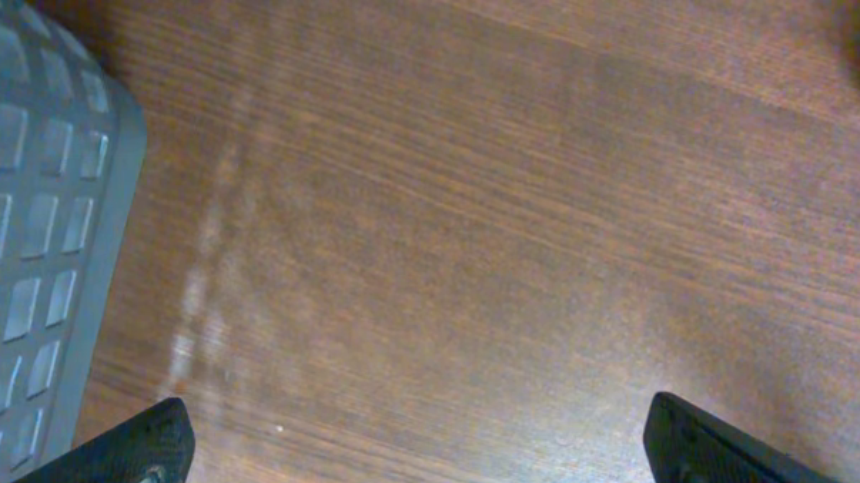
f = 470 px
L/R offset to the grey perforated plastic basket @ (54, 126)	Left by 0.147 m.
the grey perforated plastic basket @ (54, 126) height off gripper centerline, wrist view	Up by 0.039 m.
